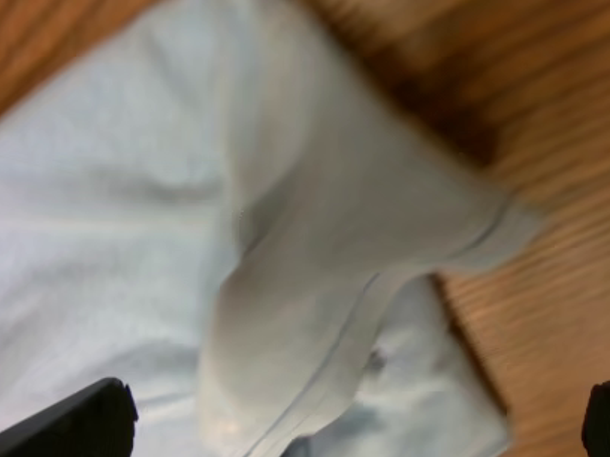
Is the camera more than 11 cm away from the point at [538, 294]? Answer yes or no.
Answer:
Yes.
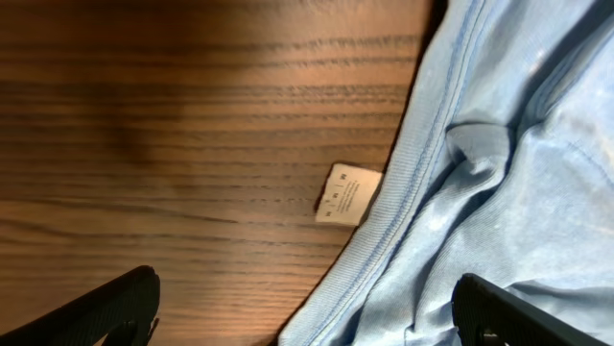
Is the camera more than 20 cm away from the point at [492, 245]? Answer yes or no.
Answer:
No.
